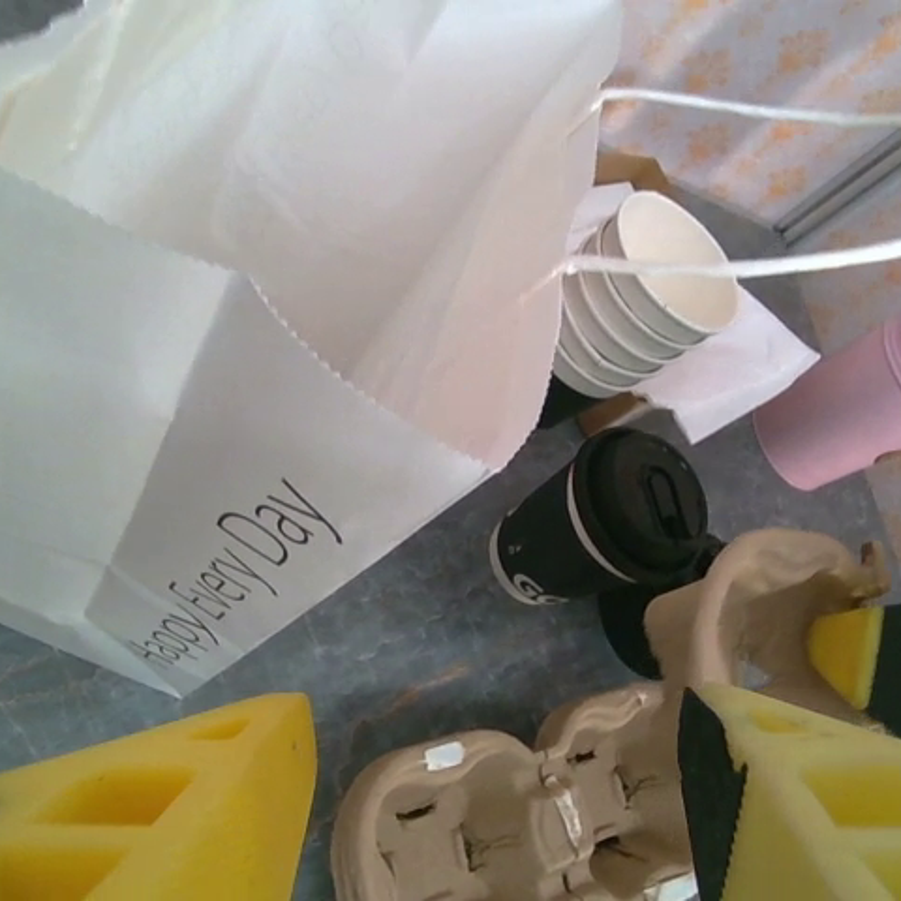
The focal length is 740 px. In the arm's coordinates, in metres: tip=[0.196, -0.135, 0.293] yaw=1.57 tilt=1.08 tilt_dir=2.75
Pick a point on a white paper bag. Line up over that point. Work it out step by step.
White paper bag: pixel (177, 395)
Going straight down, the gripper lands at: (104, 812)
Offset right in the image ≈ -0.037 m (measured parallel to the ground, though from here the point appears right of the landing spot)
Offset up in the image ≈ 0.070 m
Image right, in the arm's axes = (cos(yaw), sin(yaw)) = (cos(1.57), sin(1.57)) = (0.001, 1.000)
Image up, in the arm's axes = (-sin(yaw), cos(yaw)) = (-1.000, 0.001)
Move = offset right × image right + offset up × image up = -0.037 × (0.001, 1.000) + 0.070 × (-1.000, 0.001) = (-0.070, -0.037) m
Target = tip + move = (0.196, -0.135) + (-0.070, -0.037) = (0.126, -0.172) m
Distance to move = √((-0.070)² + (-0.037)²) = 0.079 m
Already lined up (within 0.02 m)? 0.079 ≥ 0.02, so no
